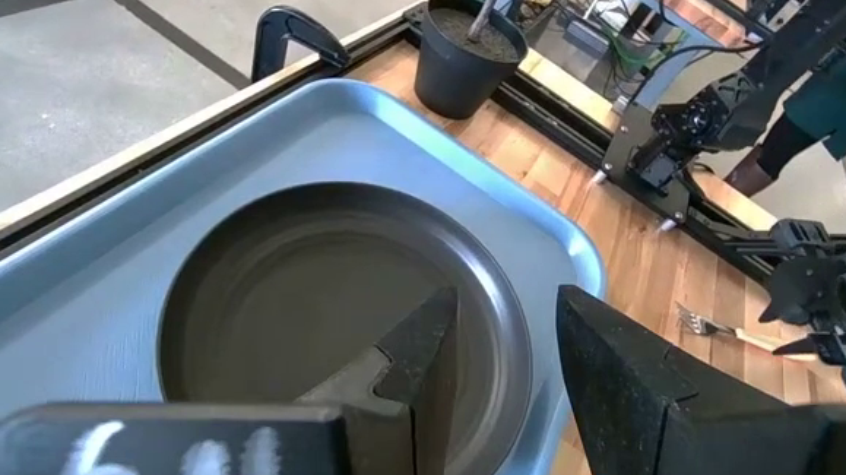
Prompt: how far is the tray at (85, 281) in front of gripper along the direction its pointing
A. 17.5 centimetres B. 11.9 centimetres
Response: A

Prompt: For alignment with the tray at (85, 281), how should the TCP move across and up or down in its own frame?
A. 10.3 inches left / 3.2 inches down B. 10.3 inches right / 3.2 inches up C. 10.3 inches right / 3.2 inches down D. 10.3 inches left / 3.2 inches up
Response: A

